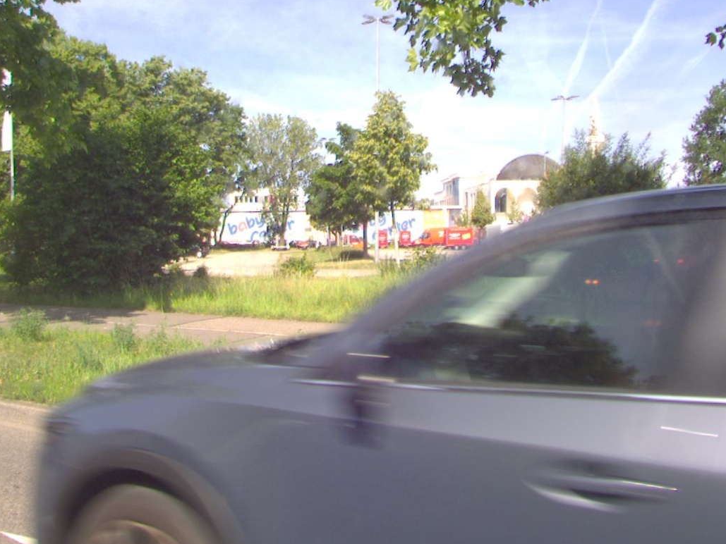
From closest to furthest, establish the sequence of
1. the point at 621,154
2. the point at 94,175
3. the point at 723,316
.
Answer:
the point at 723,316 < the point at 621,154 < the point at 94,175

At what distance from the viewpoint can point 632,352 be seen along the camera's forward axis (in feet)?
10.0

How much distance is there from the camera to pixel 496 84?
6.82 meters

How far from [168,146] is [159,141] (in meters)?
0.30

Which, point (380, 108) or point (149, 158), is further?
point (380, 108)

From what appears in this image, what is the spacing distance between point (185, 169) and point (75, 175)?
3141 mm

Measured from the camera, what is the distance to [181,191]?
19000 millimetres

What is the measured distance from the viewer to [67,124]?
14372 millimetres

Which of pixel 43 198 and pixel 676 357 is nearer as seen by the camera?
pixel 676 357

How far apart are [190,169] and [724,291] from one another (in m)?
18.9

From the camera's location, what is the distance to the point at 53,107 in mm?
14832

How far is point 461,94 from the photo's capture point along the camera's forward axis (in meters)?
7.10

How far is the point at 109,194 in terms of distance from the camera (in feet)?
59.7

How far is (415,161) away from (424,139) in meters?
1.21

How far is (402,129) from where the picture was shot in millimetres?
23261

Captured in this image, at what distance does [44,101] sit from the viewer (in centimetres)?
1439

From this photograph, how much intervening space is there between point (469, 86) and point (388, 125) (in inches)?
650

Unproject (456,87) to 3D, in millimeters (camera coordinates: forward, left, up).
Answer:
(7033, -939, 1803)

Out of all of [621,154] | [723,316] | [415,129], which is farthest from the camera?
[415,129]

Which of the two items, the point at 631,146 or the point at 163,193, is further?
the point at 163,193

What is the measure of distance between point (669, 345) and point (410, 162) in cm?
2033

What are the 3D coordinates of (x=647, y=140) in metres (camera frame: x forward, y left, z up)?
(13.25, -5.31, 2.38)

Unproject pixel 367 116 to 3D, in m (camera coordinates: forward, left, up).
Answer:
(24.10, -0.14, 5.23)
